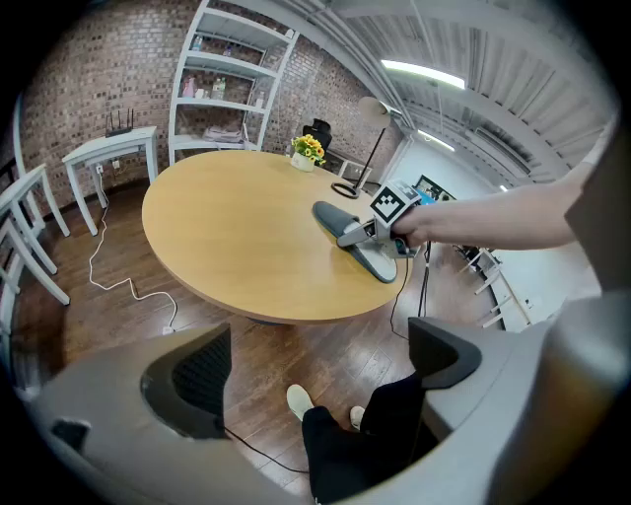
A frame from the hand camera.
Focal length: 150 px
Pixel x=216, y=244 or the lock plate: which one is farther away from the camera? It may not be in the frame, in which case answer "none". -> none
